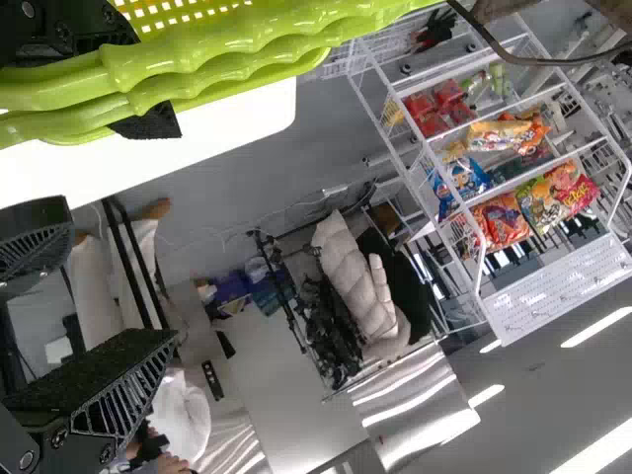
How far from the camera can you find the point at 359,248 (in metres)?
3.577

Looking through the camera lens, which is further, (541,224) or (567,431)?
(567,431)

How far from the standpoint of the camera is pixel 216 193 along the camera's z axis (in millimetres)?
2554

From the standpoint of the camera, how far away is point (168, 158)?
30.33 inches

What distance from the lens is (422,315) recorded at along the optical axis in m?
3.270

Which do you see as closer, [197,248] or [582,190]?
[582,190]

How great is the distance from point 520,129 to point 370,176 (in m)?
1.991

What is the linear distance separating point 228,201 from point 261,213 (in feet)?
1.485

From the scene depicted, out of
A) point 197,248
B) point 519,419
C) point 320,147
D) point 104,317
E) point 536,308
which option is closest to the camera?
point 536,308

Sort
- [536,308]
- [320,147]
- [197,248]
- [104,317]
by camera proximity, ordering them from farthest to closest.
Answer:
[197,248] > [320,147] > [104,317] > [536,308]

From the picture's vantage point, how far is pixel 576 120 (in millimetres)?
3563

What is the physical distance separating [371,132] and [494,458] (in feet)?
10.492

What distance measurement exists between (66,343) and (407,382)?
3.108 metres

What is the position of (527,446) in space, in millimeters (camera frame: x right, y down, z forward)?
(1933, 1945, 3489)

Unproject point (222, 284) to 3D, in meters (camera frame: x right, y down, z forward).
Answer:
(-0.980, 0.549, 4.116)

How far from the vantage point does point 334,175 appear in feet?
10.241

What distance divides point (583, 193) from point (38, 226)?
1936mm

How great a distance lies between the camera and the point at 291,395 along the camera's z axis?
15.226 feet

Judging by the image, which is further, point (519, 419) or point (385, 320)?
point (519, 419)

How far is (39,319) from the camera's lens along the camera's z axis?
2.944 m

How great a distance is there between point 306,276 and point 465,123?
2149 millimetres

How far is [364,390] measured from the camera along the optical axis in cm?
356.2

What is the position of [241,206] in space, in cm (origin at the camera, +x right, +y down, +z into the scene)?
(-54.6, -19.5, 288.0)
